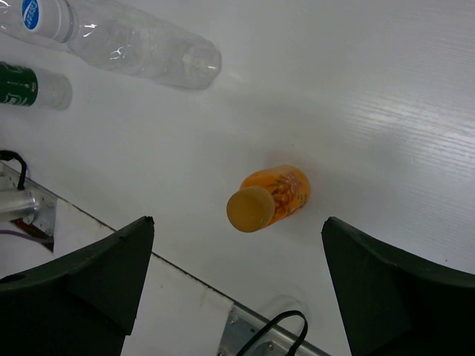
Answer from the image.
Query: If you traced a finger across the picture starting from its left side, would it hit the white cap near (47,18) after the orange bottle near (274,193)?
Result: no
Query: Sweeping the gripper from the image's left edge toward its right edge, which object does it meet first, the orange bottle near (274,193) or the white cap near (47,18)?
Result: the white cap
